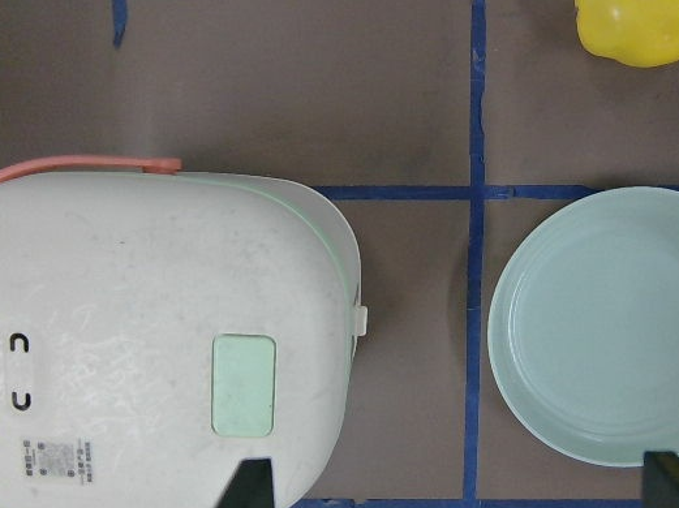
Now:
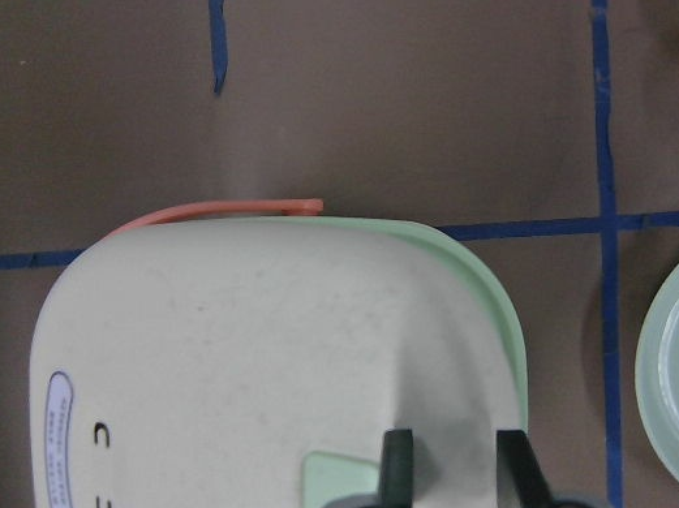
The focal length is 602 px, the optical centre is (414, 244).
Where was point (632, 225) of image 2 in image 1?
[498, 195]
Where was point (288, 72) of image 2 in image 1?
[186, 30]
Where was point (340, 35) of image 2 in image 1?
out of view
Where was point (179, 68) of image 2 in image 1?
[80, 19]
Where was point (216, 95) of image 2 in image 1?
[116, 48]
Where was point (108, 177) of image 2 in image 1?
[10, 121]
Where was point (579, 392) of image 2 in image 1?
[443, 342]
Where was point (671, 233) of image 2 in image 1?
[532, 205]
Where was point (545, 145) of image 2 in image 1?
[424, 116]
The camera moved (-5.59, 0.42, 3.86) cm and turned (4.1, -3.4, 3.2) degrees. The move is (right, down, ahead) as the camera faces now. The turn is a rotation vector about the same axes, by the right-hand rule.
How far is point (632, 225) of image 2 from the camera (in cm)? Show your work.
Same point in image 1: (498, 195)
Lens distortion: small
With the camera's turn undone = (498, 195) rotated by (-4.1, 3.4, -3.2) degrees = (533, 232)
Parallax in x = 533 − 632 = -99 px
Pixels from centre = 533 − 414 = 119 px
Depth = (focal length × move right − pixels from centre × move ahead) ÷ parallax = (602 × (-5.59) − 119 × 3.86) ÷ (-99) = (-3365.18 − 459.34) ÷ (-99) = -3824.52 ÷ (-99) = 38.6 cm
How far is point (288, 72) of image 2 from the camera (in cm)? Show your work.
Same point in image 1: (186, 30)
Lens distortion: small
With the camera's turn undone = (186, 30) rotated by (-4.1, 3.4, -3.2) degrees = (221, 93)
Parallax in x = 221 − 288 = -67 px
Pixels from centre = 221 − 414 = -193 px
Depth = (focal length × move right − pixels from centre × move ahead) ÷ parallax = (602 × (-5.59) − (-193) × 3.86) ÷ (-67) = (-3365.18 − (-744.98)) ÷ (-67) = -2620.2 ÷ (-67) = 39.1 cm
